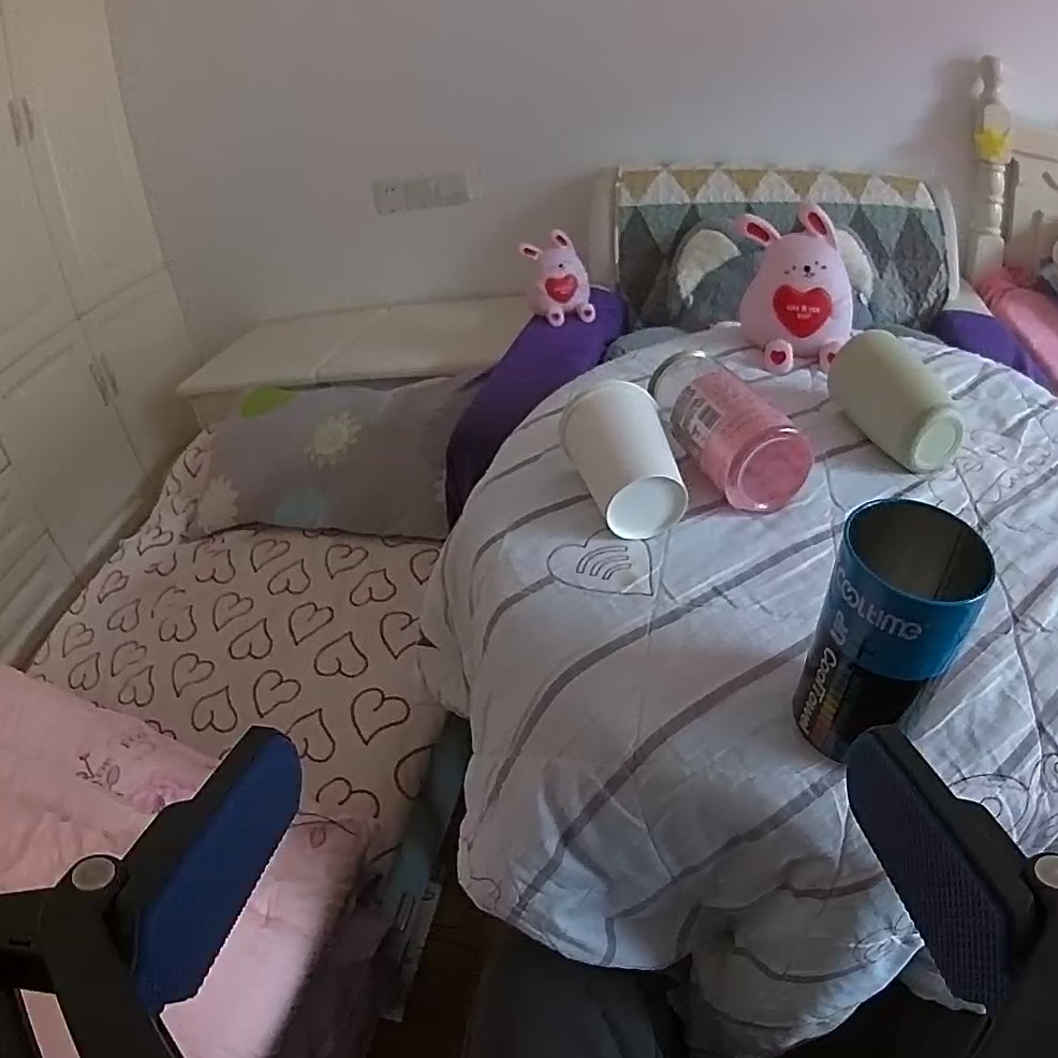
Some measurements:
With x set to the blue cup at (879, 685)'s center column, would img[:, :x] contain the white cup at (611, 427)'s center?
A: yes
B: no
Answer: A: yes
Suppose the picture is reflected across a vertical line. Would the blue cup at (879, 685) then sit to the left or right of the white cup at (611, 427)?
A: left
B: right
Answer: A: left
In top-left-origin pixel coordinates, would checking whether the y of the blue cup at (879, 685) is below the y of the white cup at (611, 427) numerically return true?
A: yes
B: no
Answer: B: no
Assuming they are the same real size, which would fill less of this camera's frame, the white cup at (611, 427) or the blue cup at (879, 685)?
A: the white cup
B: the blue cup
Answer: A: the white cup
